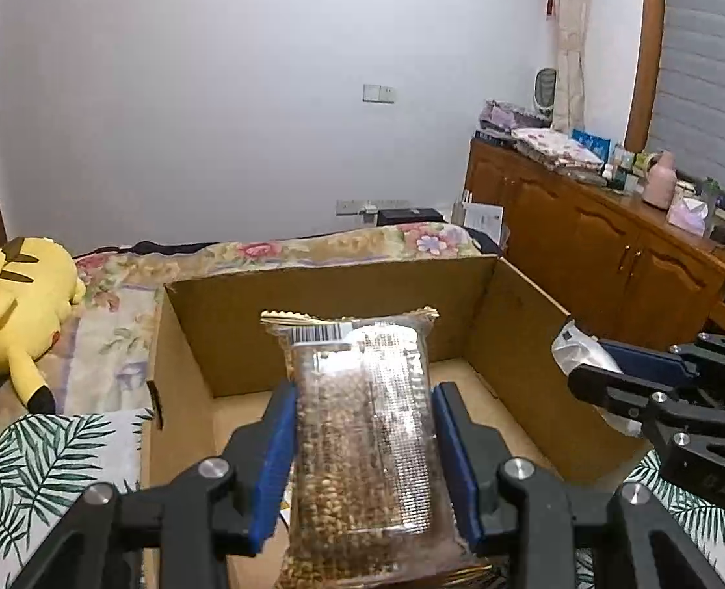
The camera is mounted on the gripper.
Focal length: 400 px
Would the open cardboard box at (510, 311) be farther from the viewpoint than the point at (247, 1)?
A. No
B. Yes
A
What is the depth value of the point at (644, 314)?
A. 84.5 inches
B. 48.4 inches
B
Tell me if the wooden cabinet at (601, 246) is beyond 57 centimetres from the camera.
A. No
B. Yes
B
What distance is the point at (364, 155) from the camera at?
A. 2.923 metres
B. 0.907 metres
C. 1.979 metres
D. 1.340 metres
C
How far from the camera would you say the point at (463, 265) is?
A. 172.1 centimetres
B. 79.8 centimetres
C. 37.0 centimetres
C
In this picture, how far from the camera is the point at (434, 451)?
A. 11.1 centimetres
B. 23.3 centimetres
A
